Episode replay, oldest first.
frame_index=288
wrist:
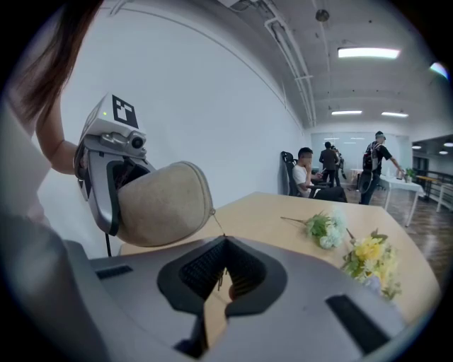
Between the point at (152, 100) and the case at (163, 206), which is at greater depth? the point at (152, 100)
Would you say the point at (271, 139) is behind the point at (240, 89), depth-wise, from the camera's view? yes
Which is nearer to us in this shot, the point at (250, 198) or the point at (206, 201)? the point at (206, 201)
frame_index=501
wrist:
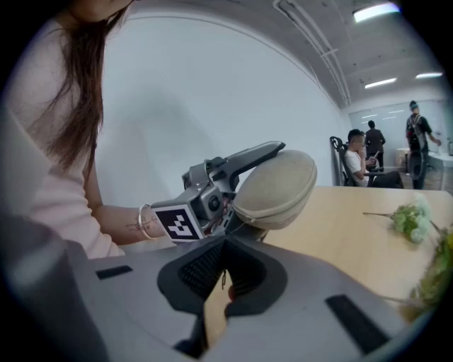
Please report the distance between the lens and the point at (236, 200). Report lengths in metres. about 0.118 m
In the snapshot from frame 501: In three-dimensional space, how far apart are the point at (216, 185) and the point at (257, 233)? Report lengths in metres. about 0.083 m
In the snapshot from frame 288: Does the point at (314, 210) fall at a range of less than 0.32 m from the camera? no
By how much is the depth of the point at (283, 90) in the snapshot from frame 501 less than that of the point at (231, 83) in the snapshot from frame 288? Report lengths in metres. 0.121 m
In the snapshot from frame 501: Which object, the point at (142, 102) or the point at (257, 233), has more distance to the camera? the point at (142, 102)
